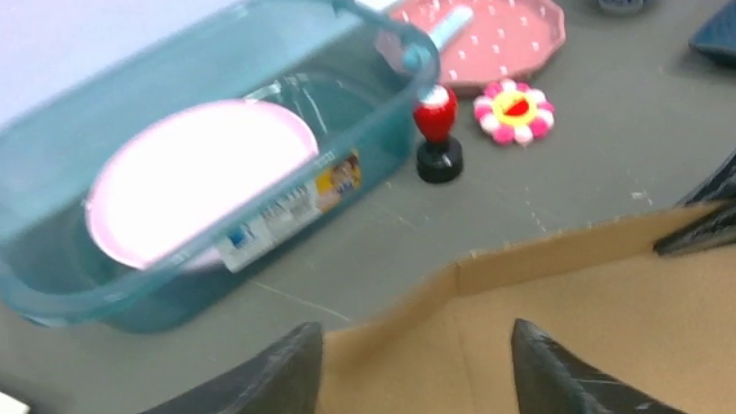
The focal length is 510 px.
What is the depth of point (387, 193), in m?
0.434
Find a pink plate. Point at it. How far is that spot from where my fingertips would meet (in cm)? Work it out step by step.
Where the fingertips would meet: pixel (414, 335), depth ≈ 14.9 cm
Pink plate: pixel (205, 159), depth ≈ 46.6 cm
Forward = object depth − fingertip depth = 46.6 − 14.9 = 31.7 cm
Right of the fingertips ≈ -19.2 cm
Down from the fingertips ≈ -12.1 cm
Straight-line distance = √(forward² + right² + down²) = √(31.7² + (-19.2)² + (-12.1)²) = 39.0 cm
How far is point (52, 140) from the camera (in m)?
0.435
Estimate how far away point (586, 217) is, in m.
0.393
